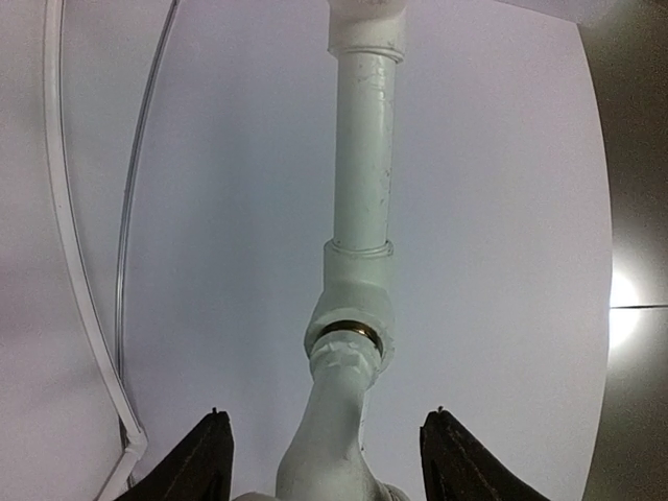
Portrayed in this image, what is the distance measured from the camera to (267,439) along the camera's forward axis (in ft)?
1.836

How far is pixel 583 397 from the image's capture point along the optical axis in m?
0.537

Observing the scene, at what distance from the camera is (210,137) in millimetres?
613

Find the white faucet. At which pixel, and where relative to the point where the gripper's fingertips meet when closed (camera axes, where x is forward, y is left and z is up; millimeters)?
(336, 381), offset (18, -1, 9)

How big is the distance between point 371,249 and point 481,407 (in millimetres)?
541

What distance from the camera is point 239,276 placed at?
1.929 ft

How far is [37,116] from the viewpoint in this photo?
323 mm

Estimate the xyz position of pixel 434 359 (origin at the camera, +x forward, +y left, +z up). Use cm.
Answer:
(56.4, -18.1, -18.1)

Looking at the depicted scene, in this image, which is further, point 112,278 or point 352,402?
point 112,278

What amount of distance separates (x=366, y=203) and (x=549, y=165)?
24.11 inches

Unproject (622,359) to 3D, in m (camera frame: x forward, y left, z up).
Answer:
(0.561, -0.631, -0.230)

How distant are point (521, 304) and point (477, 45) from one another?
52.2 centimetres

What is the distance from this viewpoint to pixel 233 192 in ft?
1.975

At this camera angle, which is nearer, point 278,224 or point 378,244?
point 378,244

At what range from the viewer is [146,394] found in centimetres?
57.3

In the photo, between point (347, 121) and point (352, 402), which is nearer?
point (352, 402)

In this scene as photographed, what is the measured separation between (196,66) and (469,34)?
22.28 inches

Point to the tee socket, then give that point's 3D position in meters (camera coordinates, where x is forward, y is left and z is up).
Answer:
(354,287), at (0.156, -0.012, -0.016)

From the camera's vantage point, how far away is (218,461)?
7.2cm
